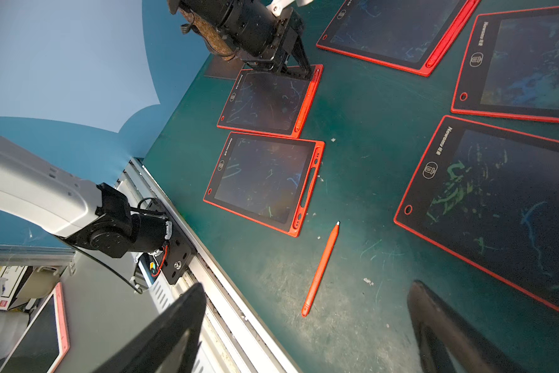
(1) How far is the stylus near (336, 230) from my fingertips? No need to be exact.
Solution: around 198 mm
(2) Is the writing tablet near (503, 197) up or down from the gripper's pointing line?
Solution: down
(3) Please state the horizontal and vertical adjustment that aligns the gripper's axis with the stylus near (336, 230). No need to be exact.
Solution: right: 45 mm; down: 100 mm
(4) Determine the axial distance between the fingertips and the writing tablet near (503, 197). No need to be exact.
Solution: around 129 mm
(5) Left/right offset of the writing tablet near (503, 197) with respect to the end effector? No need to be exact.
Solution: right: 210 mm
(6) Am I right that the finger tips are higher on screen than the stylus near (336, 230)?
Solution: no
